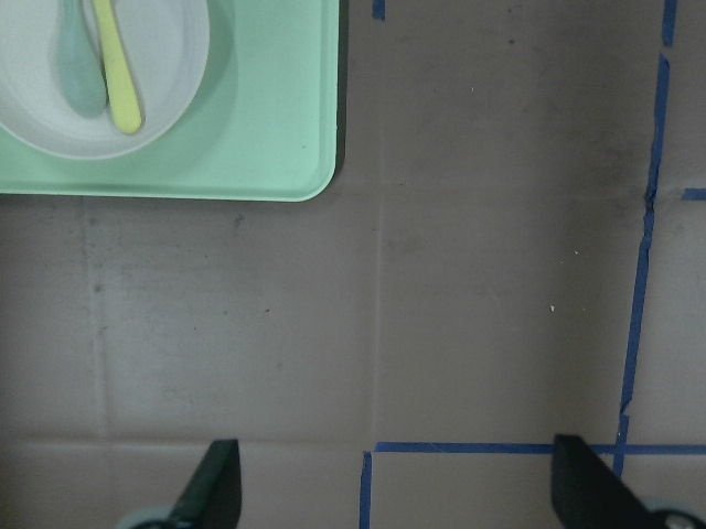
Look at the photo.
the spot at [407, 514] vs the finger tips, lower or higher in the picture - Lower
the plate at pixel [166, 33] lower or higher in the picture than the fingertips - Higher
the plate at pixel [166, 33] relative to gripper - Left 16.5 cm / up 21.7 cm / forward 27.0 cm
